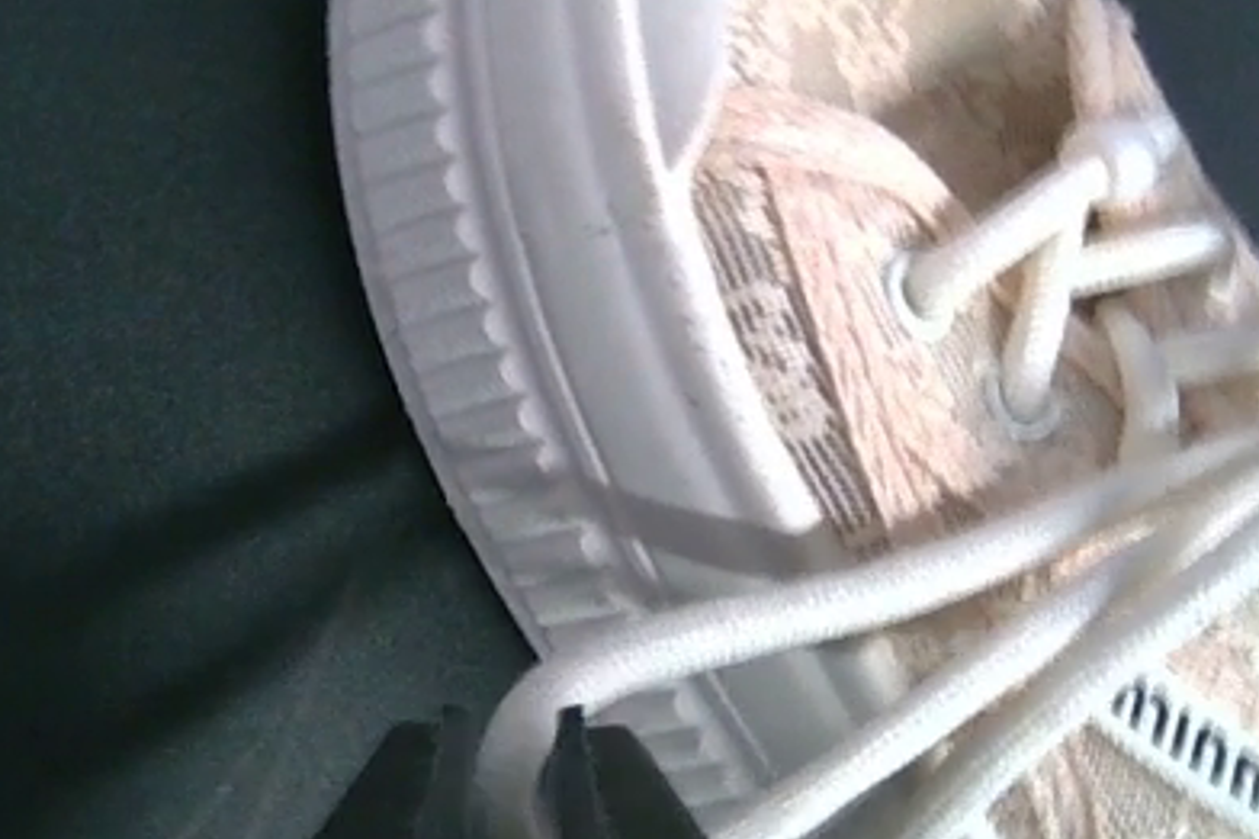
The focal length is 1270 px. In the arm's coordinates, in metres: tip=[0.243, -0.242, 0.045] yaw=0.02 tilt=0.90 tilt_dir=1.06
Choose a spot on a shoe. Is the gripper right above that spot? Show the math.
Shoe: pixel (900, 454)
Spot straight below the gripper: (507, 791)
Gap right in the image ≈ 0.036 m
Gap up in the image ≈ 0.028 m
Image right, in the arm's axes = (cos(yaw), sin(yaw)) = (cos(0.02), sin(0.02)) = (1.000, 0.020)
Image up, in the arm's axes = (-sin(yaw), cos(yaw)) = (-0.020, 1.000)
Move = gap right × image right + gap up × image up = 0.036 × (1.000, 0.020) + 0.028 × (-0.020, 1.000) = (0.035, 0.029) m
Target = tip + move = (0.243, -0.242) + (0.035, 0.029) = (0.278, -0.213) m
Length of the move = √(0.035² + 0.029²) = 0.045 m
Lined up (within 0.02 m)? 0.045 ≥ 0.02, so no
